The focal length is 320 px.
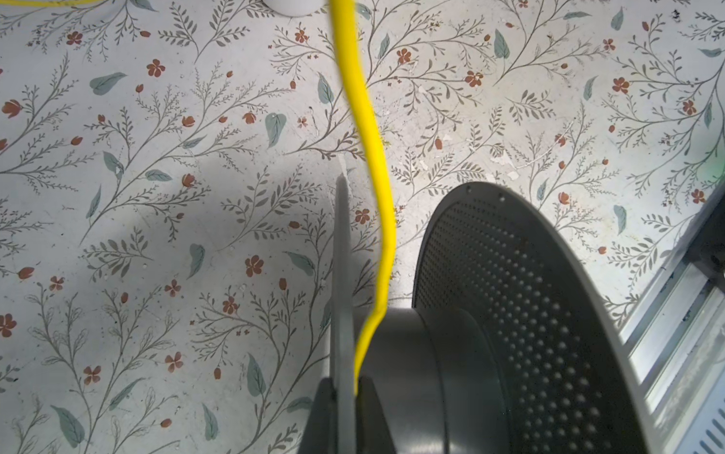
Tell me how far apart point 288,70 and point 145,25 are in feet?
0.48

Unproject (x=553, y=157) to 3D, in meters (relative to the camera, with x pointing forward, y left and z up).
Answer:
(0.336, -0.191, 0.066)

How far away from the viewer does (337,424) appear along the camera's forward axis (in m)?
0.08

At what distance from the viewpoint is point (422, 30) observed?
0.34 metres

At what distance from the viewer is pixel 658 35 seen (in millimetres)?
377

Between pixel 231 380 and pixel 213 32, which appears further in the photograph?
pixel 213 32

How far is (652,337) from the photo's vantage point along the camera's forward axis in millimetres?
323

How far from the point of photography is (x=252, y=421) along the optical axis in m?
0.26

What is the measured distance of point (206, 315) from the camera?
26.9 centimetres

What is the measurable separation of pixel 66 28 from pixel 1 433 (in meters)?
0.33

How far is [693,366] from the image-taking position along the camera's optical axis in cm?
32.2

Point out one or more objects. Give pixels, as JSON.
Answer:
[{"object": "dark grey plastic spool", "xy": [532, 302]}, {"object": "thin yellow wire", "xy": [373, 155]}]

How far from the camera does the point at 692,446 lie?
0.31m

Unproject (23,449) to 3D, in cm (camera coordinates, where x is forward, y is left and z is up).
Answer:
(23.7, 25.5, -15.6)

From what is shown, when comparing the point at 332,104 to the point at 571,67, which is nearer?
the point at 332,104

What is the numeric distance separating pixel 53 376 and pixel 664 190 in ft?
1.89

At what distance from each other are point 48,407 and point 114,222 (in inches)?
5.45

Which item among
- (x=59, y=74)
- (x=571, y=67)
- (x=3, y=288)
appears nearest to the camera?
(x=3, y=288)
